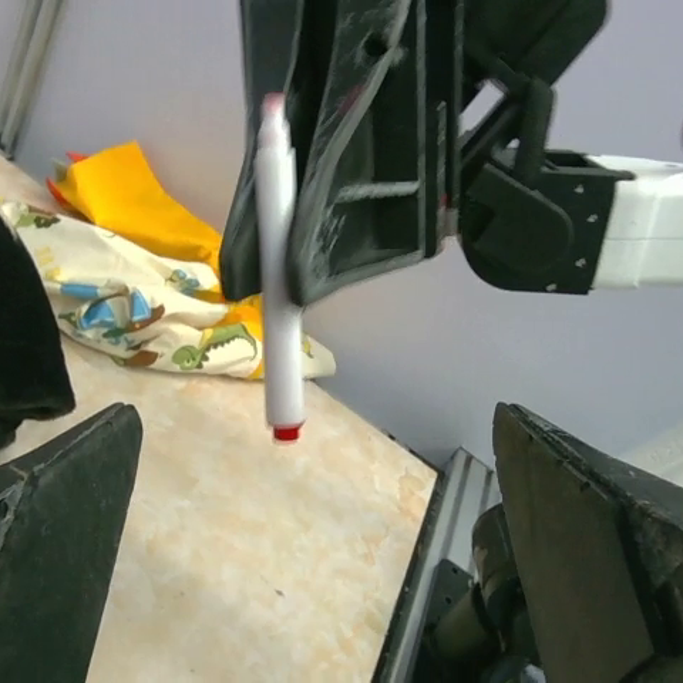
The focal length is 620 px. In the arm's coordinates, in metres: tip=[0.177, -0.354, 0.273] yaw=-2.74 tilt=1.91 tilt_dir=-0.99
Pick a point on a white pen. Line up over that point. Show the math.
White pen: at (276, 155)
Spot straight below the gripper: below the image
Error right in the image ≈ -0.034 m
Error up in the image ≈ 0.033 m
Image right, in the arm's axes = (cos(yaw), sin(yaw)) = (cos(-2.74), sin(-2.74)) = (-0.920, -0.391)
Image up, in the arm's axes = (-sin(yaw), cos(yaw)) = (0.391, -0.920)
Move = error right × image right + error up × image up = -0.034 × (-0.920, -0.391) + 0.033 × (0.391, -0.920) = (0.044, -0.017) m
Target = tip + move = (0.177, -0.354) + (0.044, -0.017) = (0.221, -0.371) m
Length of the move = √(0.044² + (-0.017)²) = 0.047 m
Lined up already (within 0.02 m)? 0.047 ≥ 0.02, so no
